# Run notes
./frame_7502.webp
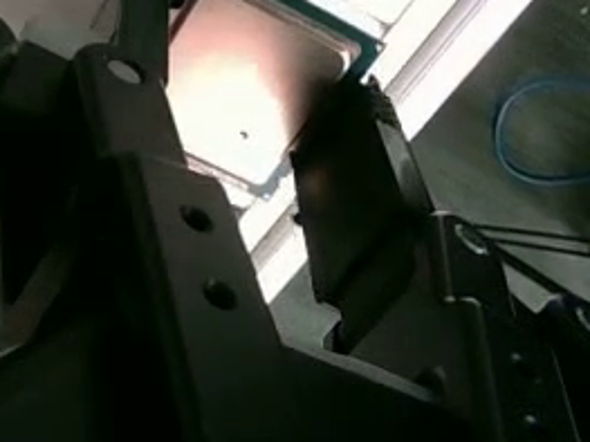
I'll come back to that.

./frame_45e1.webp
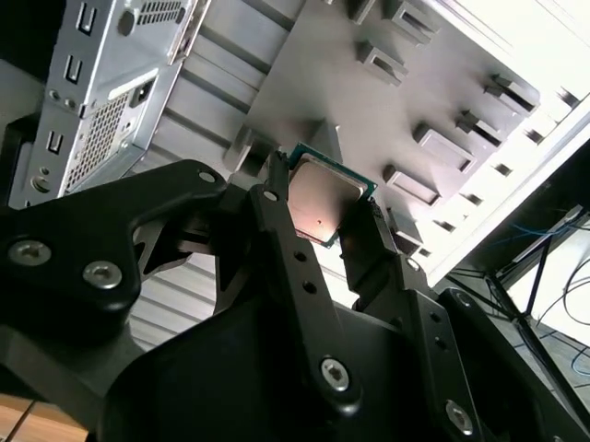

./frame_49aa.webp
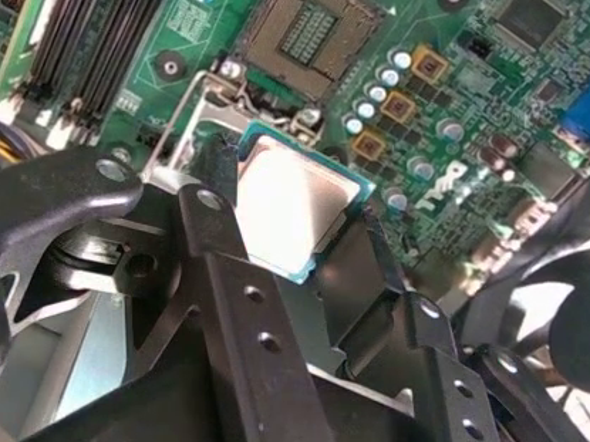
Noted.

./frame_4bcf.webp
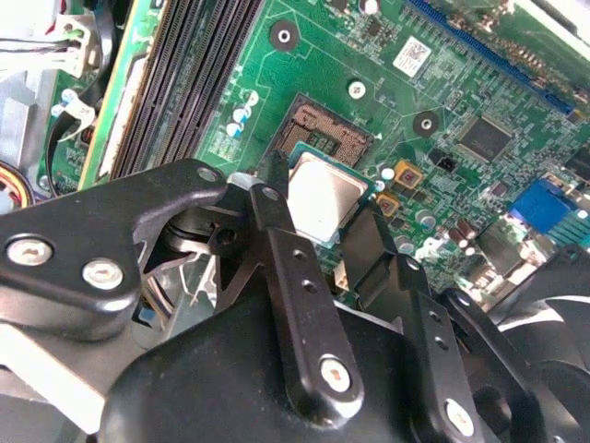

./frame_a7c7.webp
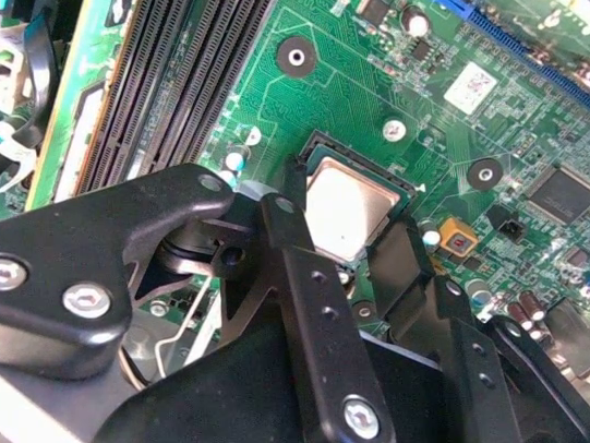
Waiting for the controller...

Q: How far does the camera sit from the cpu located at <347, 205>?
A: It's about 150 mm away.
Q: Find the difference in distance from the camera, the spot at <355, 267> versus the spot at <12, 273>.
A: The spot at <355, 267> sits 107 mm further back.
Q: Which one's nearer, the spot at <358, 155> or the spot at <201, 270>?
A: The spot at <201, 270> is closer to the camera.
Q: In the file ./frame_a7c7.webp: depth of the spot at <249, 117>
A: It's roughly 143 mm from the lens.
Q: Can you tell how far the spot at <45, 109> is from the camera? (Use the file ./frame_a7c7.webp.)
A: Roughly 110 mm.
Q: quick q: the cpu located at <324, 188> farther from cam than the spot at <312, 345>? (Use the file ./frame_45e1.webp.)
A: yes
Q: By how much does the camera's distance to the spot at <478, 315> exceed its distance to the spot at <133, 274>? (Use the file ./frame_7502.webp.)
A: Just about 23 mm.
